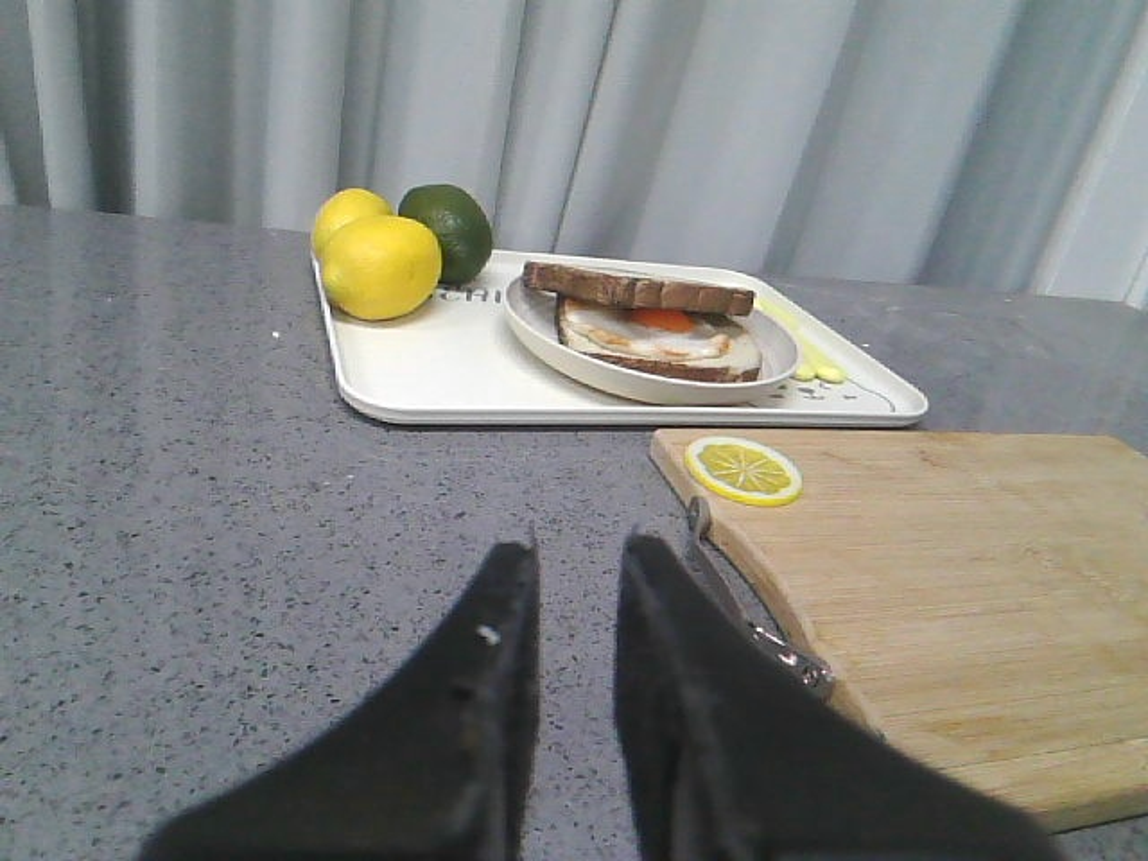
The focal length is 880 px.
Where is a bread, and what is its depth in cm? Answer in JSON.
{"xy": [592, 286], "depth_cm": 53.5}
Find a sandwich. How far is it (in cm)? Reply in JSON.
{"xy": [664, 327], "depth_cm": 56.5}
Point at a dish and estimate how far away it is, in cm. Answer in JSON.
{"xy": [551, 348], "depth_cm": 51.4}
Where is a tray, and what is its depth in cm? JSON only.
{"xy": [449, 363], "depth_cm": 52.3}
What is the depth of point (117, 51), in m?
0.623
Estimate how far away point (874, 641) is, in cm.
33.9
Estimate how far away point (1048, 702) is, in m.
0.326
